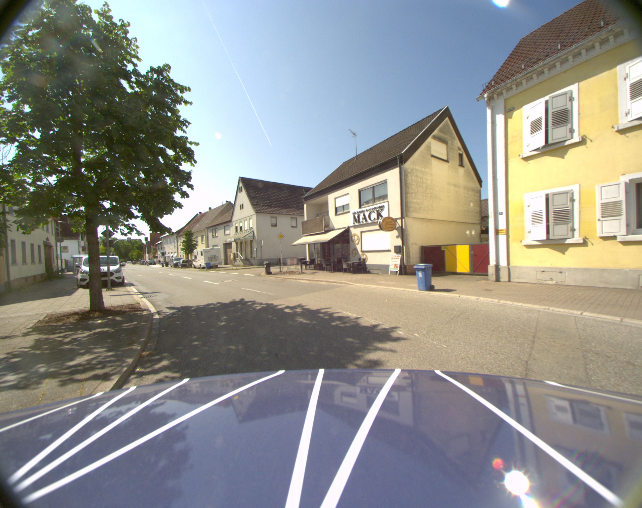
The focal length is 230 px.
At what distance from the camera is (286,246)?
30974 mm

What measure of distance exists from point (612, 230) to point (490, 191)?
134 inches

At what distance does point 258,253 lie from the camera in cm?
2882

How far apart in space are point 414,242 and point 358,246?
382cm

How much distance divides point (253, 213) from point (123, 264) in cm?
1606

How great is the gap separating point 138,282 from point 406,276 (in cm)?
1993

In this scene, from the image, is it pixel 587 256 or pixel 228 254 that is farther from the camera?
pixel 228 254

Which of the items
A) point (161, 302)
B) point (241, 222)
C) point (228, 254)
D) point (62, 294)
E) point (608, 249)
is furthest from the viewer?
point (228, 254)

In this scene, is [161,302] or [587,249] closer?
[587,249]

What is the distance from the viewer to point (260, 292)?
10.6 meters

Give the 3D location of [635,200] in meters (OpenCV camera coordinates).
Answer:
(8.59, -1.52, 6.17)

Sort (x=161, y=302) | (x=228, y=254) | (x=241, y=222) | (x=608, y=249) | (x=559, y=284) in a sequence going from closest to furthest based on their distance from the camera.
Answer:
(x=608, y=249) < (x=559, y=284) < (x=161, y=302) < (x=241, y=222) < (x=228, y=254)

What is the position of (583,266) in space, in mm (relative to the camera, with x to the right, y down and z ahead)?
(8012, 291, 6903)

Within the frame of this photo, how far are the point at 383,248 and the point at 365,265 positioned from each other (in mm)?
1775

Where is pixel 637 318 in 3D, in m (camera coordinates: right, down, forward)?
(6.50, 1.27, 4.64)

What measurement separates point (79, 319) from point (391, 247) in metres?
12.7

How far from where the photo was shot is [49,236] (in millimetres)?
21871

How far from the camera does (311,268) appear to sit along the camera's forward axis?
20.0 meters

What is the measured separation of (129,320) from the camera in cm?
604

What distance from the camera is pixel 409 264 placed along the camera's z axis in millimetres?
12220

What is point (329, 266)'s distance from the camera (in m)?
16.5

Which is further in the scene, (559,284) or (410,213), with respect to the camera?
(410,213)

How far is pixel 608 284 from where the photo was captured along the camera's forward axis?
649 cm
